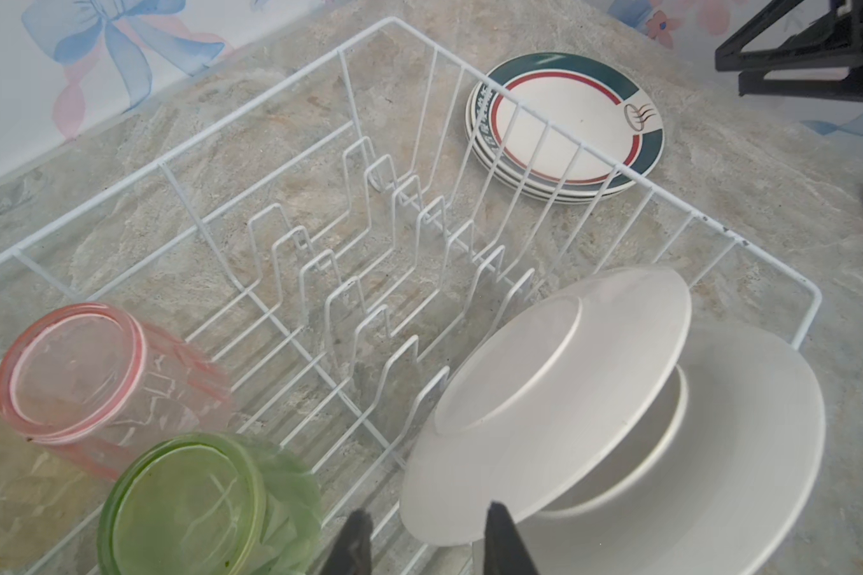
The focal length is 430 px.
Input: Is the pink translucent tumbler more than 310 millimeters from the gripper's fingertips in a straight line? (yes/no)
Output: no
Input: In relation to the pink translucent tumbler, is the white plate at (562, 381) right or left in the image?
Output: right
